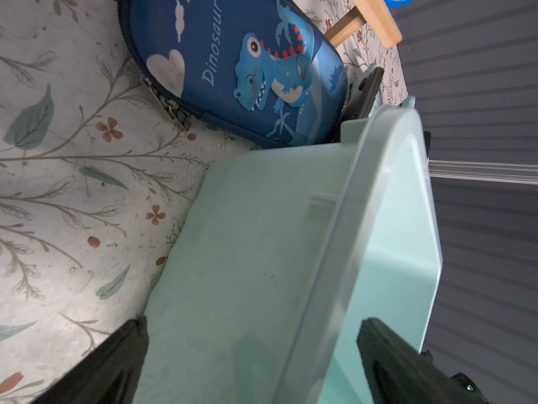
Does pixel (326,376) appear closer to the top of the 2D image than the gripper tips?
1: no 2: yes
1
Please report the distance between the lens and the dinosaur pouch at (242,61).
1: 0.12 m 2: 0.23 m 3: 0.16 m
3
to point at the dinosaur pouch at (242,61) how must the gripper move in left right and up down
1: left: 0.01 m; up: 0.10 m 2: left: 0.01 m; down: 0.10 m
1
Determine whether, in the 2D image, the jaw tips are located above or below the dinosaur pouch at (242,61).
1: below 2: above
1
